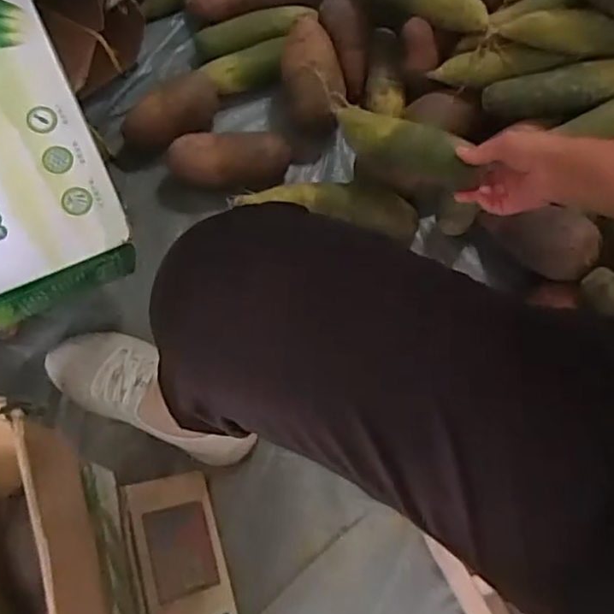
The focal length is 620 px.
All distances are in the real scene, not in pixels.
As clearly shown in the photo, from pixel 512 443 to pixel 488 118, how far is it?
547 millimetres

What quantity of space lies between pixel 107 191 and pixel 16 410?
284 mm

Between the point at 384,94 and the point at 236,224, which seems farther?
the point at 384,94

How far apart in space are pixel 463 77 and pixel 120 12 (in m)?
0.483

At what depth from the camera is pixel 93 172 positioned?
569 mm

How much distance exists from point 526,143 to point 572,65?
0.857ft

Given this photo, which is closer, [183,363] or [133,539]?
[183,363]

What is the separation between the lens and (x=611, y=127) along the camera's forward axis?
733 mm

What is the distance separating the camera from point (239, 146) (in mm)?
751

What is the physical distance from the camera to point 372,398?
0.323 metres

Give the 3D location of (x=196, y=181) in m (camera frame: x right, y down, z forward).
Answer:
(-0.141, -0.161, 0.767)

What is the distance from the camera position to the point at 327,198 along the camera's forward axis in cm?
71.3

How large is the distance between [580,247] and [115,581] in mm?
564

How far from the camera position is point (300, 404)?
30.9cm

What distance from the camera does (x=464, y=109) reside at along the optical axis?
31.11 inches

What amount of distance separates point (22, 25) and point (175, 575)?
0.548m

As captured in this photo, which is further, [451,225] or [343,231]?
[451,225]

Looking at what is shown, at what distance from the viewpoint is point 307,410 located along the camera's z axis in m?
0.310

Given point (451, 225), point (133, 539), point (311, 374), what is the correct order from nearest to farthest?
point (311, 374) → point (133, 539) → point (451, 225)

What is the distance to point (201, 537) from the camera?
0.647 meters

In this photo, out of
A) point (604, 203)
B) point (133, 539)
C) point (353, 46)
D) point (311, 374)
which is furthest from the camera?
point (353, 46)

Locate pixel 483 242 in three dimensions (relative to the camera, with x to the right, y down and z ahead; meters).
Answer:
(0.226, -0.086, 0.798)

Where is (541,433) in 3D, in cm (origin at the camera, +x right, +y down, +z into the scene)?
(12.9, 6.8, 35.8)
